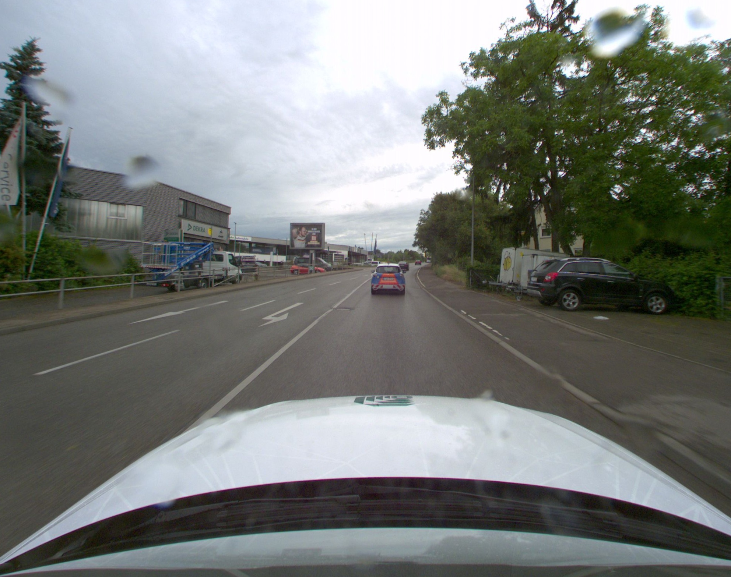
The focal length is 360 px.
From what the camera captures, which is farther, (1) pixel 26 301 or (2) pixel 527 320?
(1) pixel 26 301

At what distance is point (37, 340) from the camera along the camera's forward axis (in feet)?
23.4

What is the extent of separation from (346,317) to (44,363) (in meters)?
6.17

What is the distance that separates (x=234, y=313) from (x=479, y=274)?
50.6 feet

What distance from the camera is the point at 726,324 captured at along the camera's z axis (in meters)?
8.94

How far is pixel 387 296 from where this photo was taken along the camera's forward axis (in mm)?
16210

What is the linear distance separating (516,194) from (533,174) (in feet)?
6.69

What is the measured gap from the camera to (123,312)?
35.2ft

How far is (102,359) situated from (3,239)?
1407 centimetres

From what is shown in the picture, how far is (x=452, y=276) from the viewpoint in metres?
29.9

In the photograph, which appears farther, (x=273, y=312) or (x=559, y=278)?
(x=559, y=278)

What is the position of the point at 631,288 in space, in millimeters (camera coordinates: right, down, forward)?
(8444, -1, 11053)

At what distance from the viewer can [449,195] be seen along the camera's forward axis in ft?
138

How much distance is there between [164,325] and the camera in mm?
8743

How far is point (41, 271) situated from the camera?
16467 mm

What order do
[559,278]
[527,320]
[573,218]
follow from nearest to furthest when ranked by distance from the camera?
[527,320] < [559,278] < [573,218]

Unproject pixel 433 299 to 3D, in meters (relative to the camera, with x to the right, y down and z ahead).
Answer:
(2.91, 0.43, 15.07)

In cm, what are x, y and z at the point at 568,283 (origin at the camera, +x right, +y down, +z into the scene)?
(649, -17, 1118)

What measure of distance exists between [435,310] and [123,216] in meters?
22.5

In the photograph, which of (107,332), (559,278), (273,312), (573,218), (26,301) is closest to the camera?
(107,332)

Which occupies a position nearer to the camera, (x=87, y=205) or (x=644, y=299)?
(x=644, y=299)

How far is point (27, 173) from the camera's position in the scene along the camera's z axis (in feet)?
55.9

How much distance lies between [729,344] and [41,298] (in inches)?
840
